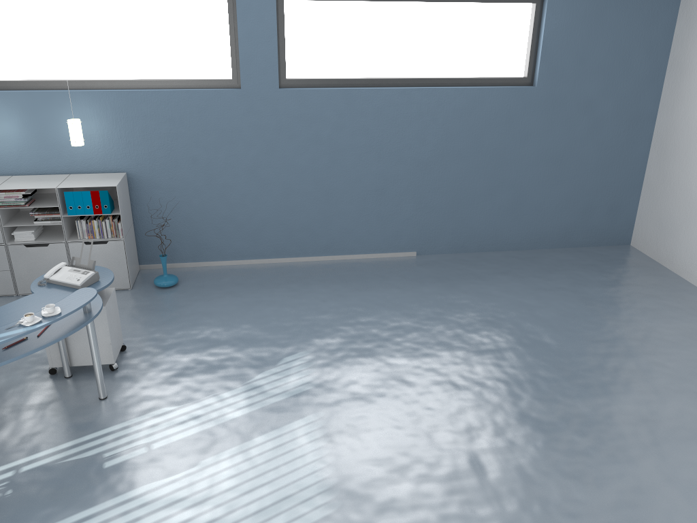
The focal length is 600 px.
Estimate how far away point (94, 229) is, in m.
6.251
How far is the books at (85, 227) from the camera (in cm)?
624.9
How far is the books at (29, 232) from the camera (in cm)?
624.4
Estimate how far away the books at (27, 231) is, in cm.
624.5
